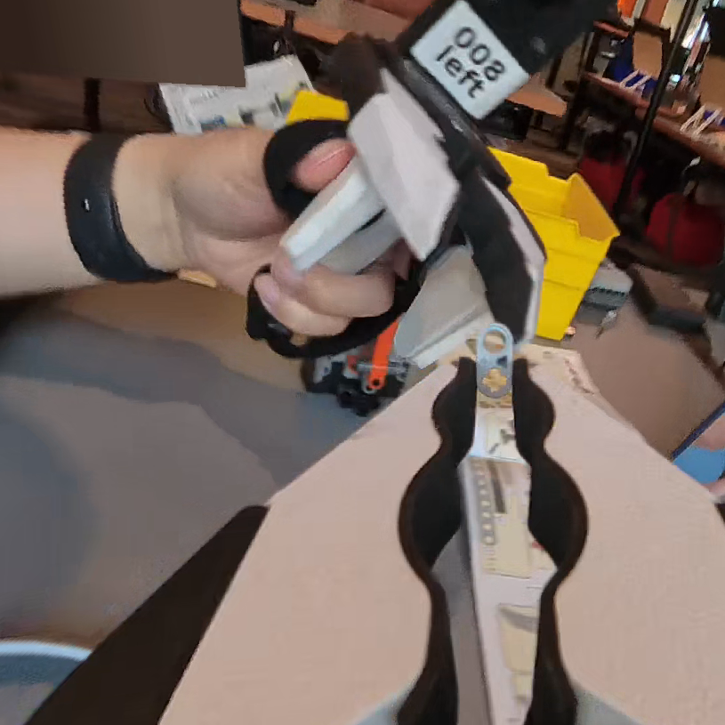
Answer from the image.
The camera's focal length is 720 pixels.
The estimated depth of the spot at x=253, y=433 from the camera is 385 millimeters.
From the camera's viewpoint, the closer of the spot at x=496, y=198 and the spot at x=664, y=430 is the spot at x=496, y=198.
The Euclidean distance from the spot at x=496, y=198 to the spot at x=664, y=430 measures 304 millimeters.
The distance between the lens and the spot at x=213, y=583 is 87 millimeters.
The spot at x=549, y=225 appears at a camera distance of 533 millimeters.
